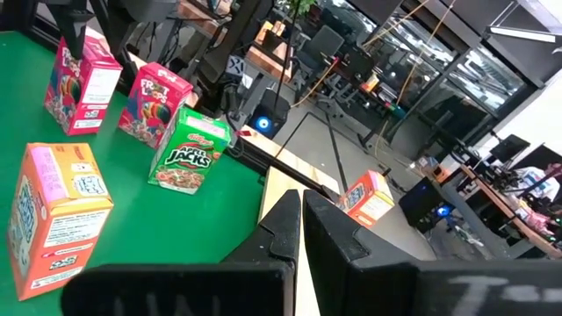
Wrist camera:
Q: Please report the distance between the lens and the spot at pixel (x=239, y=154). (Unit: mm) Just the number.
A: 606
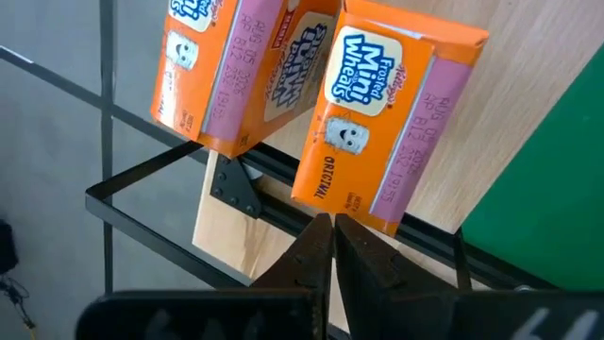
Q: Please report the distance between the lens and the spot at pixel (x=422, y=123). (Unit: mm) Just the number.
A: 90
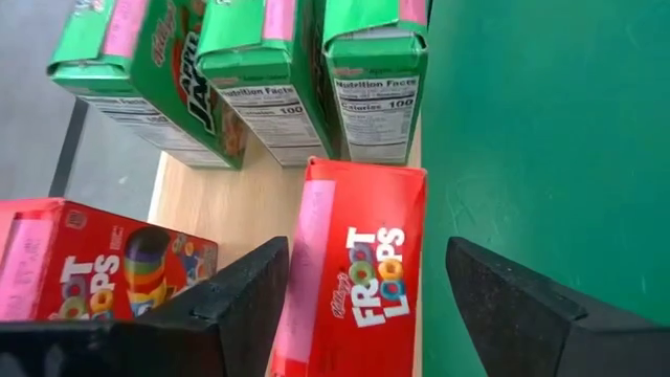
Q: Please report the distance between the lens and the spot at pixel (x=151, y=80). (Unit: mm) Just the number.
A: 157
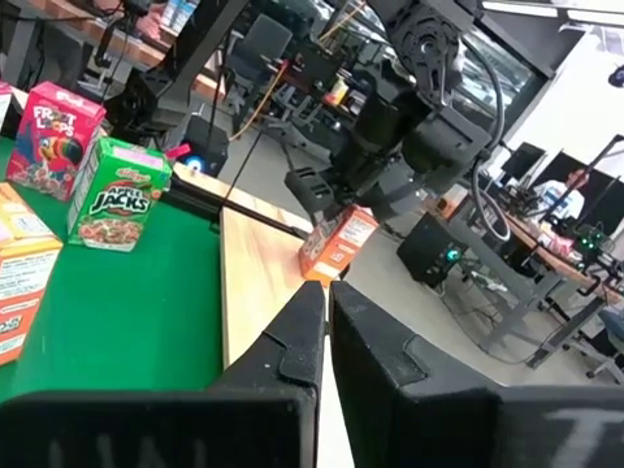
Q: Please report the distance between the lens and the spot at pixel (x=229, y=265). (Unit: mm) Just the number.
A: 517
